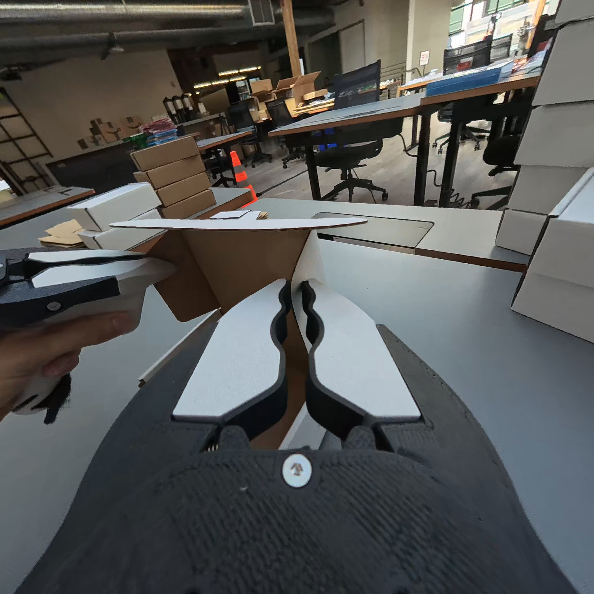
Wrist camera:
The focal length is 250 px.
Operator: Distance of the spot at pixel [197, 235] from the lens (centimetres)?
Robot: Approximately 20.9cm.
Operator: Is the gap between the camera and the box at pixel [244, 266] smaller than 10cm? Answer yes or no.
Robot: no
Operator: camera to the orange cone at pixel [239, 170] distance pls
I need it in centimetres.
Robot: I'd say 223.7cm.
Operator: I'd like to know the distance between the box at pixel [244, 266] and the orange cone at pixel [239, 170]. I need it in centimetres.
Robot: Estimated: 236.8cm.
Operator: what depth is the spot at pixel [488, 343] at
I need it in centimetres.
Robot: It's about 23.8cm away.
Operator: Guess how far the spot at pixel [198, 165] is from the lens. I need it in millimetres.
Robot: The depth is 687mm.
